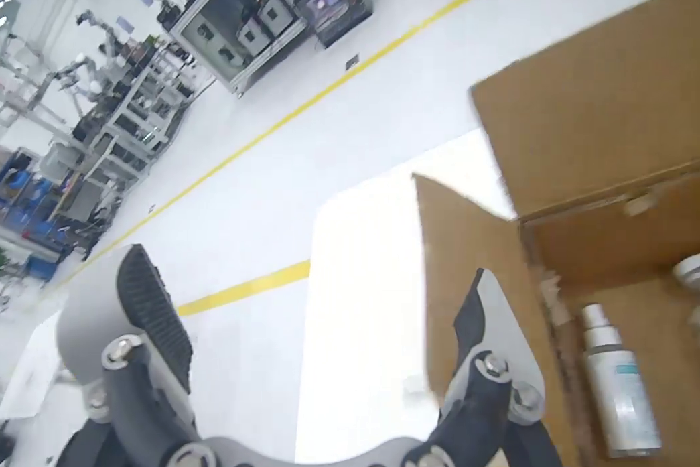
Give your best guess for how wide the spray bottle is. -> The breadth of the spray bottle is about 1.6 in.
how long the spray bottle in real life -> From one end to the other, the spray bottle is roughly 5.6 in.
